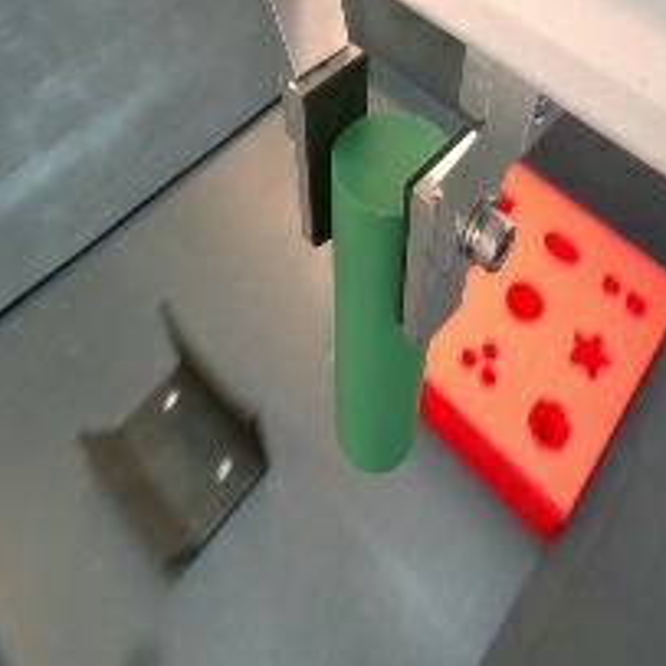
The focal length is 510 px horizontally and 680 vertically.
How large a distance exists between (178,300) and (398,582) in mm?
306

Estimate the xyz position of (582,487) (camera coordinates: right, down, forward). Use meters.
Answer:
(0.194, 0.090, 0.385)

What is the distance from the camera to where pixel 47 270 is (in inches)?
21.59

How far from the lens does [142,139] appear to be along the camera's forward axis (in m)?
0.595

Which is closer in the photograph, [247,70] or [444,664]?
[444,664]

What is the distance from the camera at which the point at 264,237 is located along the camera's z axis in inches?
22.54

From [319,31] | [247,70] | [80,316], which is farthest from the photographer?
[247,70]

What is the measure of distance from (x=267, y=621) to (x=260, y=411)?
0.466ft

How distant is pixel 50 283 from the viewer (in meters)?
0.550

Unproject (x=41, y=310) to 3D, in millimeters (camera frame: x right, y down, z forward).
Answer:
(-298, -17, 535)

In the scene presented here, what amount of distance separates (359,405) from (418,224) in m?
0.068

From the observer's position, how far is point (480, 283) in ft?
1.555

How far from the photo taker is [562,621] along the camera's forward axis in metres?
0.349

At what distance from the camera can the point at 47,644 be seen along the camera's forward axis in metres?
0.392

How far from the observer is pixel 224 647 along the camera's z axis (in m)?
0.388

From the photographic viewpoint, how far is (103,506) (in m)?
0.440

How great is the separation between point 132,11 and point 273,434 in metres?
0.403

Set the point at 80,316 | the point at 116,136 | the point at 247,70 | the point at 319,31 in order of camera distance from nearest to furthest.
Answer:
the point at 319,31
the point at 80,316
the point at 116,136
the point at 247,70

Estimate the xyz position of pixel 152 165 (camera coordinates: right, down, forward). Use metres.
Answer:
(-0.206, -0.144, 0.600)

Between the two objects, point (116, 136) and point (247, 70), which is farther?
point (247, 70)

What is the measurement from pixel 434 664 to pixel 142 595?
0.233m

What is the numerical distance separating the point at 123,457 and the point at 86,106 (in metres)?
0.306

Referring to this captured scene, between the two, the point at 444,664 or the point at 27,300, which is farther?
the point at 27,300
